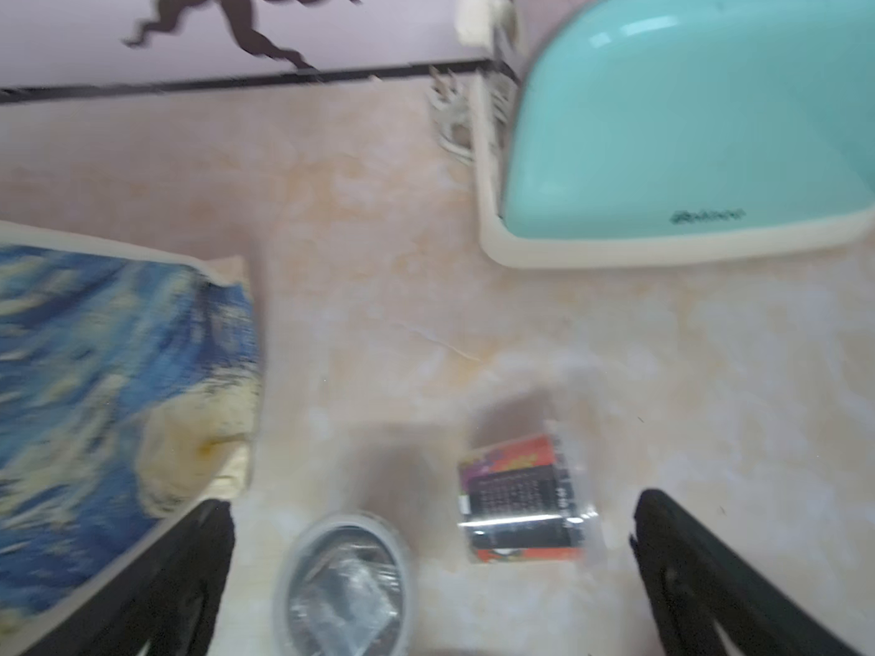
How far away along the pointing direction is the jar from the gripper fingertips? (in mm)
52 mm
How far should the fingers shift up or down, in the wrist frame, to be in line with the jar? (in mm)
130 mm down
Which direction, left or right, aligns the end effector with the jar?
left
